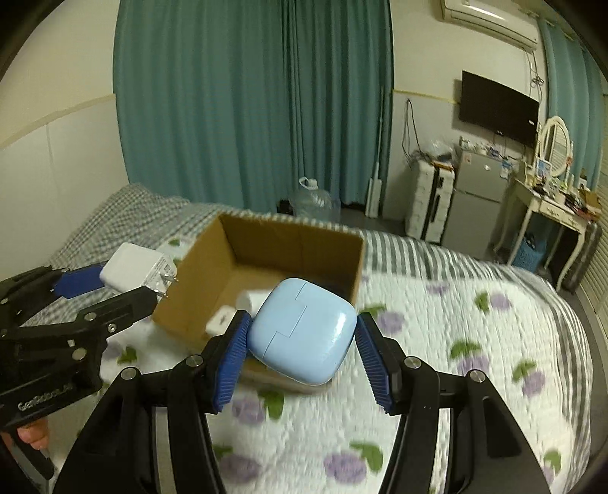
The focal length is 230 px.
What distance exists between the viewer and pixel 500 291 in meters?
0.29

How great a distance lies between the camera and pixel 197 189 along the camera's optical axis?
4.150 feet

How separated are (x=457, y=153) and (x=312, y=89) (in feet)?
4.45

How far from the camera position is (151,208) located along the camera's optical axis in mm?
651

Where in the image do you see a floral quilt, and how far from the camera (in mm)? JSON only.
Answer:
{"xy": [437, 336], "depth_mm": 278}

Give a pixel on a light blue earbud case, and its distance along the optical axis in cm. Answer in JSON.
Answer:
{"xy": [304, 331], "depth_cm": 10.1}

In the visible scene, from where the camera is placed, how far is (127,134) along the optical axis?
0.73 meters

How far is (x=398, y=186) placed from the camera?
1.89 metres

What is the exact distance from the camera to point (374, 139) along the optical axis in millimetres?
1806

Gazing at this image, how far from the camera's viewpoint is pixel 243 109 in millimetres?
1360

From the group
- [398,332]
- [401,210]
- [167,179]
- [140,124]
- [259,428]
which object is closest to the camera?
[259,428]

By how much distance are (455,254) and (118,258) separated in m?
0.53

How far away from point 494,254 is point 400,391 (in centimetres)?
218.3

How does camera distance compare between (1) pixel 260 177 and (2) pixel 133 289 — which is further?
(1) pixel 260 177

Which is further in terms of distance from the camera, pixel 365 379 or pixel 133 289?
pixel 365 379

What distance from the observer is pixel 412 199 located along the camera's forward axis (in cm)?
153.7

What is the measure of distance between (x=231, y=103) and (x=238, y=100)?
6.7 cm

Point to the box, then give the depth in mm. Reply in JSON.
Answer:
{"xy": [296, 247], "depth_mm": 344}

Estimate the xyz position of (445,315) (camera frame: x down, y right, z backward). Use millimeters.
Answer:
(91, 215, -299)

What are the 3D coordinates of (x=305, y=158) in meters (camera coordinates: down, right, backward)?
(-0.935, 0.020, -2.145)
